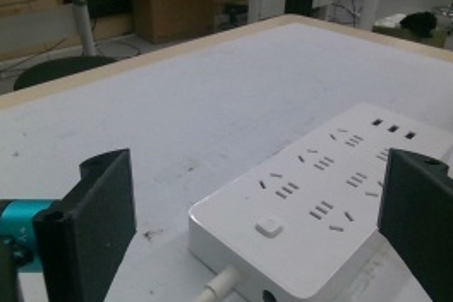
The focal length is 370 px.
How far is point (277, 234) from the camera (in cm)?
20.2
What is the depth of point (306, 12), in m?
1.460
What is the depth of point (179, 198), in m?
0.271
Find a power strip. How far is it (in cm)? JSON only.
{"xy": [283, 225], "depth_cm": 20.8}
